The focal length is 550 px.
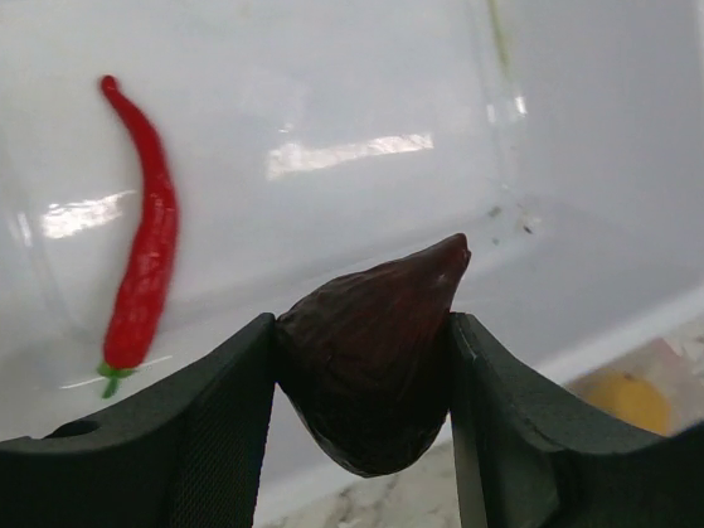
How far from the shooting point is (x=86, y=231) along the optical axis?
31.6cm

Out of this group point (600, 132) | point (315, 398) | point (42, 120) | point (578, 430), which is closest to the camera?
point (578, 430)

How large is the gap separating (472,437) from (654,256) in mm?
283

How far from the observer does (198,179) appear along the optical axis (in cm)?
33.3

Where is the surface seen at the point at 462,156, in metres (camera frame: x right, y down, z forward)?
(0.081, -0.078, 0.392)

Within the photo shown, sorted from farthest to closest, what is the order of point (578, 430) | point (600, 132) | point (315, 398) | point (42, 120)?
point (600, 132) → point (42, 120) → point (315, 398) → point (578, 430)

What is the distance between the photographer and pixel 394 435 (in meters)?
0.125

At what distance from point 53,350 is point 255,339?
0.248 m

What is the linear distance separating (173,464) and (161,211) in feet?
0.836

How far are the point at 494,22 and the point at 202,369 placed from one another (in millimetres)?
371

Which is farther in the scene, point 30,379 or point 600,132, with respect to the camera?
point 600,132

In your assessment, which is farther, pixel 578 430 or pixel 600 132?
pixel 600 132

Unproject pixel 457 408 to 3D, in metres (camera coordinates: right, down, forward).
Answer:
(0.023, 0.031, 0.115)

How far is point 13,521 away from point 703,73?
0.340 m

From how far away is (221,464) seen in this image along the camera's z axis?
9.1 centimetres

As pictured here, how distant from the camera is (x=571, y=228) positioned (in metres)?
0.402

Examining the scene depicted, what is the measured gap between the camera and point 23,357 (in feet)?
1.028

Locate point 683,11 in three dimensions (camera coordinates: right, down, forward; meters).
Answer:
(0.178, -0.136, 0.277)

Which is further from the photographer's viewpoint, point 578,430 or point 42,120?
point 42,120

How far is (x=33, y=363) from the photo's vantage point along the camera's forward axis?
0.316m

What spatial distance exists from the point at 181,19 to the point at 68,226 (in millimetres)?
135

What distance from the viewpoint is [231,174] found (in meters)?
0.339

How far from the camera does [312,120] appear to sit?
0.352 meters
